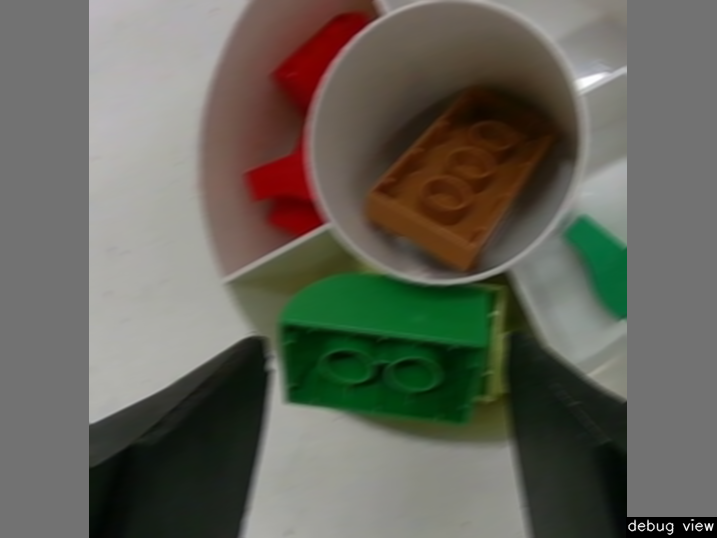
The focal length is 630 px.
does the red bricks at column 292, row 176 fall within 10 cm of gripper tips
Yep.
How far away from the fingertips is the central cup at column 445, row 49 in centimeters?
7.4 cm.
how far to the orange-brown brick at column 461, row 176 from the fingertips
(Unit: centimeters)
5.3 cm.
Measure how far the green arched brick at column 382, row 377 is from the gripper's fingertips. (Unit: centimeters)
1.0 cm.
